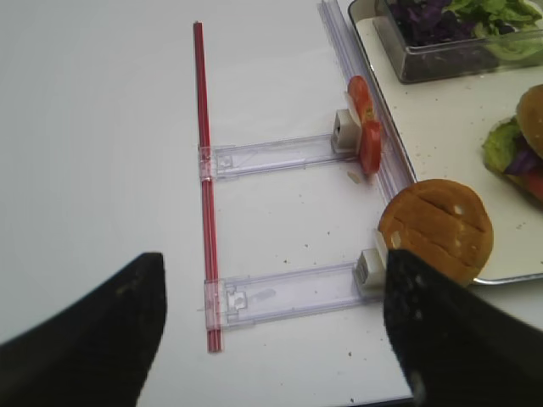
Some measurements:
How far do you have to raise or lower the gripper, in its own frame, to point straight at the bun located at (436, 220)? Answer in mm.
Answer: down: 65
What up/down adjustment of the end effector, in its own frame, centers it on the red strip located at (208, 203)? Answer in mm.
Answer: down: 84
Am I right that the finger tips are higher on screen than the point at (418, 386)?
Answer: yes
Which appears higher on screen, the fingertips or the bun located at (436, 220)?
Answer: the bun located at (436, 220)
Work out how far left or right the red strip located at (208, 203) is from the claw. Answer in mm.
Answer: left: 57
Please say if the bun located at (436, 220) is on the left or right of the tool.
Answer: right
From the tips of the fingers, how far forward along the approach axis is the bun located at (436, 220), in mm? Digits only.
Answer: 170
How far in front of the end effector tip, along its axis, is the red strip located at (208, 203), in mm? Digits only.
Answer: 244
